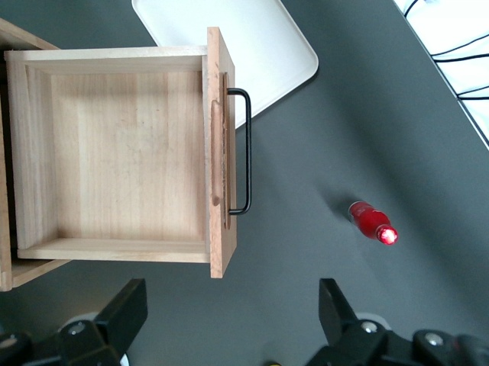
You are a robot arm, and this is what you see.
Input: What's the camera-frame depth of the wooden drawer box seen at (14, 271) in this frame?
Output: About 39.0 cm.
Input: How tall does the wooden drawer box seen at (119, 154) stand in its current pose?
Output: Its top is 30.4 cm up.
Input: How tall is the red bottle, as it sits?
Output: Its top is 19.2 cm up.
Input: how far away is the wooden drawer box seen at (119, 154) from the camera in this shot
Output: Roughly 46.8 cm from the viewpoint.
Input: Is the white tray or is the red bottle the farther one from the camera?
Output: The white tray is the farther one.
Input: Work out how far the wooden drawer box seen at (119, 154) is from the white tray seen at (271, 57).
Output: Roughly 37.7 cm in a straight line.
